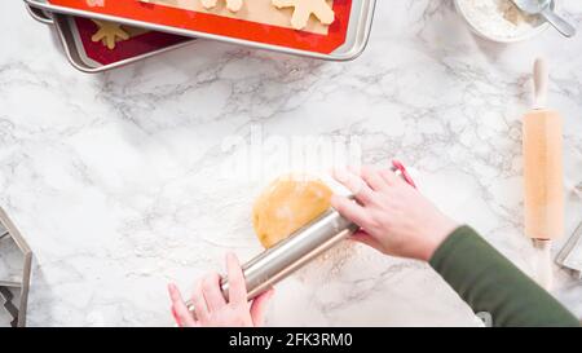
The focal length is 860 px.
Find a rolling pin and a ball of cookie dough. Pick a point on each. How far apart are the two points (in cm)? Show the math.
Rolling pin: pixel (543, 176), depth ~ 143.5 cm
Ball of cookie dough: pixel (289, 207), depth ~ 144.9 cm
Difference across the image ~ 42.8 cm
Depth difference = 144.9 - 143.5 = 1.4 cm
Total distance = sqrt(difference across the image**2 + depth difference**2) = sqrt(42.8**2 + 1.4**2) = 42.8 cm
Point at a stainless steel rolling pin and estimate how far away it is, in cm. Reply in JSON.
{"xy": [299, 250], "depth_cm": 136.9}
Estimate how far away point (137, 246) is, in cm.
151.6
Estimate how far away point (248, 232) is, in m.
1.511
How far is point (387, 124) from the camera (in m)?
1.501
